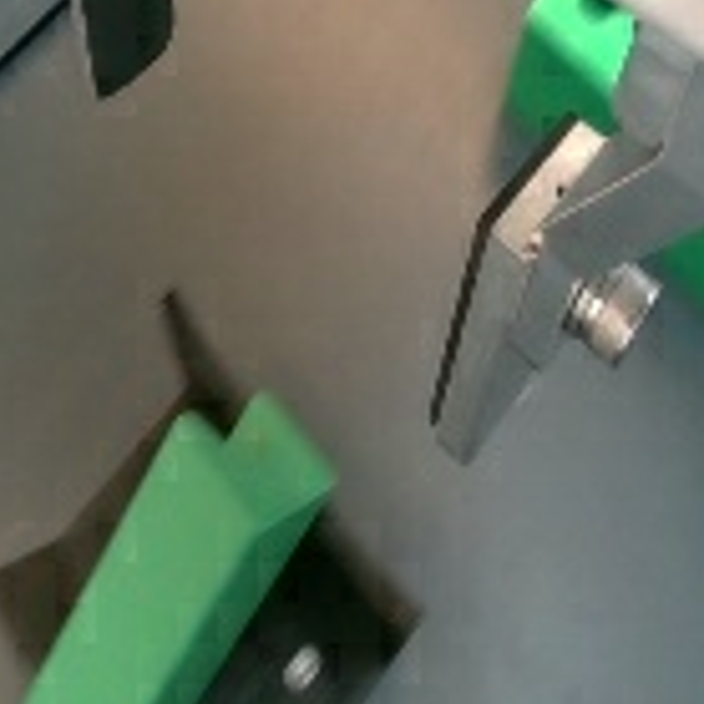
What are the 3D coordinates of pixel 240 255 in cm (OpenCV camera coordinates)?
(-5.2, -3.3, 36.2)

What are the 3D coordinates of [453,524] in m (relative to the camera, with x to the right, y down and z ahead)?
(0.041, 0.053, 0.334)

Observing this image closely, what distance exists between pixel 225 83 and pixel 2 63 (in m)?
0.116

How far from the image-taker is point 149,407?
33.8 centimetres

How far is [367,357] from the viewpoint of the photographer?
0.352m

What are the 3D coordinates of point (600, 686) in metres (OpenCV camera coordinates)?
(0.095, 0.097, 0.319)

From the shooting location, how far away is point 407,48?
0.401 m

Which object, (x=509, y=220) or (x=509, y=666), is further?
(x=509, y=666)

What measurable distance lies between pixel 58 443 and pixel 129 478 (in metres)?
0.037

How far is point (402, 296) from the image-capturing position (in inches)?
14.23

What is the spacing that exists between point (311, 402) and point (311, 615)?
0.070m

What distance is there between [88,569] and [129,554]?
9.3 cm

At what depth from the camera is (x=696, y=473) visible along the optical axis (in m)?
0.347

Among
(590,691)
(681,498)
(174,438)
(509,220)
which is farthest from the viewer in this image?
(681,498)

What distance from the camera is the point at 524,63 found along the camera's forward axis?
369mm

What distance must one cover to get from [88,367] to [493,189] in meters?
0.196

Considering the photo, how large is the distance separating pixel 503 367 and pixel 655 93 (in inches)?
1.54

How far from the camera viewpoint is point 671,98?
0.097 metres

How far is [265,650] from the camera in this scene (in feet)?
1.005

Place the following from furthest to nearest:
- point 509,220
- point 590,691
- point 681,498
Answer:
point 681,498 → point 590,691 → point 509,220

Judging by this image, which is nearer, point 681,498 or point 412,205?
point 681,498

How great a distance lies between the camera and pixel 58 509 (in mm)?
323

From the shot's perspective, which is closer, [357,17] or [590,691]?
[590,691]
